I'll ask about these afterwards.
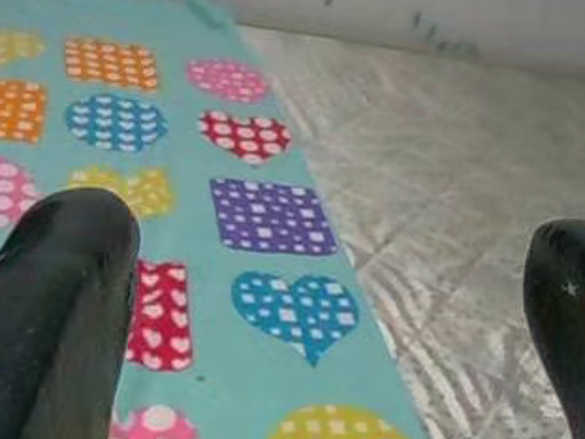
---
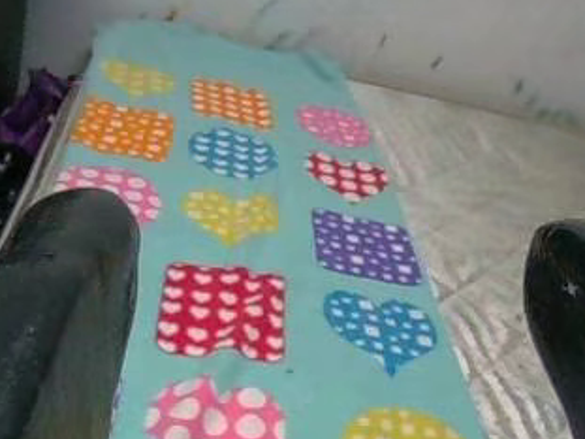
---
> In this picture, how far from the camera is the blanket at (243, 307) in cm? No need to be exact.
77 cm.
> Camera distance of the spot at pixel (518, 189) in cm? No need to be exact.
122 cm.
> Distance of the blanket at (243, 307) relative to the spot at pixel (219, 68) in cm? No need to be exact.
61 cm.
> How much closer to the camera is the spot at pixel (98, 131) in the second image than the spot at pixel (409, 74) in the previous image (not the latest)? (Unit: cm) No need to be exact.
36 cm.
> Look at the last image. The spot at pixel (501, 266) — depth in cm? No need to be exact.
99 cm.
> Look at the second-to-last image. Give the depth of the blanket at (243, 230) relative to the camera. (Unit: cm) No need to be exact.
81 cm.
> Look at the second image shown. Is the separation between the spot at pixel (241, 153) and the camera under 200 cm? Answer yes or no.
Yes.
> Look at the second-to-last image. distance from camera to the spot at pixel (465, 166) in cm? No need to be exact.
109 cm.
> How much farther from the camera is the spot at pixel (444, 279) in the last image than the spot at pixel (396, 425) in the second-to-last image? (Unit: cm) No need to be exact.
29 cm.
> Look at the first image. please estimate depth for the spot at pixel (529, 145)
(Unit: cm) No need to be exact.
121 cm.
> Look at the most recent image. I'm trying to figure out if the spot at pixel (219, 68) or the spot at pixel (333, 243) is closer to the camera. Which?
The spot at pixel (333, 243).
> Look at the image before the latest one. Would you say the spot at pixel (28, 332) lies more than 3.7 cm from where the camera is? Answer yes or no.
Yes.
